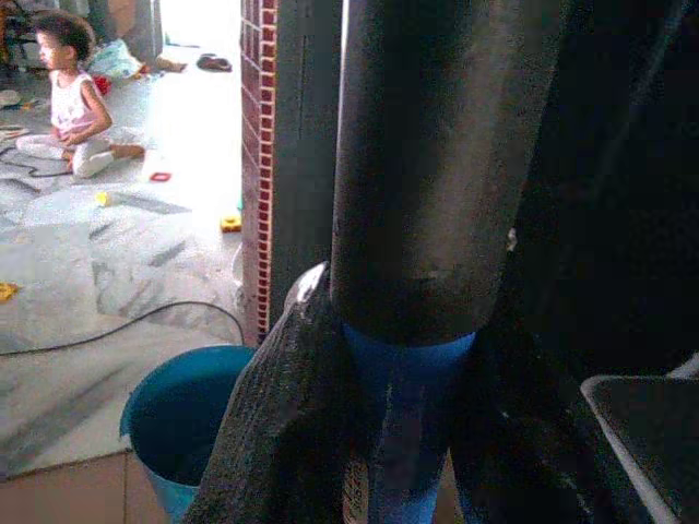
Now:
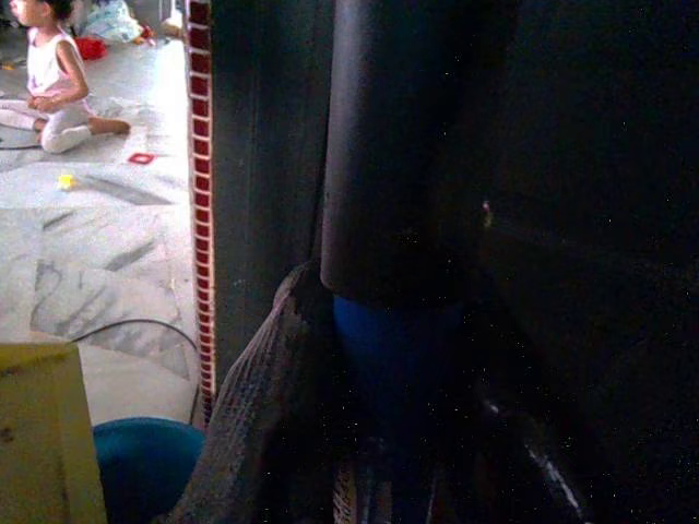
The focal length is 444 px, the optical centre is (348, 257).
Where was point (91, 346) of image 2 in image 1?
[149, 323]
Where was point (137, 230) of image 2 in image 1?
[169, 234]
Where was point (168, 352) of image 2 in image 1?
[213, 324]
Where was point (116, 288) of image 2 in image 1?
[161, 279]
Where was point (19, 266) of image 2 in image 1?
[77, 267]
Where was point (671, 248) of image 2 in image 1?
[574, 175]
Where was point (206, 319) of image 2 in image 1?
[266, 266]
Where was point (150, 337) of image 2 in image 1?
[196, 314]
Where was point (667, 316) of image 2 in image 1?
[581, 223]
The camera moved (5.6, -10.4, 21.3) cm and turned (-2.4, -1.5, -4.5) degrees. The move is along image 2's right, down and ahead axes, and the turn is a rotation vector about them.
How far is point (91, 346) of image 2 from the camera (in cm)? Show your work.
Same point in image 1: (149, 323)
Lens distortion: small
Corrected for the turn = (149, 323) rotated by (2.4, 1.5, 4.5) degrees = (160, 288)
Shift in x = 160 - 91 = 69 px
Pixels from centre = 160 - 348 = -188 px
Depth = (focal length * move right - pixels from centre * move ahead) / shift = (444 * 5.6 - (-188) * 21.3) / 69 = (2486.4 - (-4004.4)) / 69 = 6490.8 / 69 = 94.1 cm
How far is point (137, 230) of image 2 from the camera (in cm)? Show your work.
Same point in image 1: (169, 234)
Lens distortion: small
Corrected for the turn = (169, 234) rotated by (2.4, 1.5, 4.5) degrees = (185, 202)
Shift in x = 185 - 137 = 48 px
Pixels from centre = 185 - 348 = -163 px
Depth = (focal length * move right - pixels from centre * move ahead) / shift = (444 * 5.6 - (-163) * 21.3) / 48 = (2486.4 - (-3471.9)) / 48 = 5958.3 / 48 = 124.1 cm
